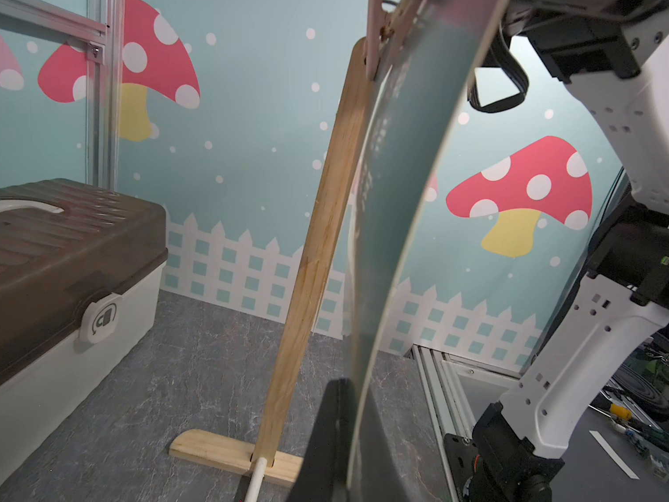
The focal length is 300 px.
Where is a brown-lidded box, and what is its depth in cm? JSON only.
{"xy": [31, 256], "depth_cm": 27.9}
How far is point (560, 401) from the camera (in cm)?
32.3
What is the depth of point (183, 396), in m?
0.430
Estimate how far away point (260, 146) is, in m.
0.580
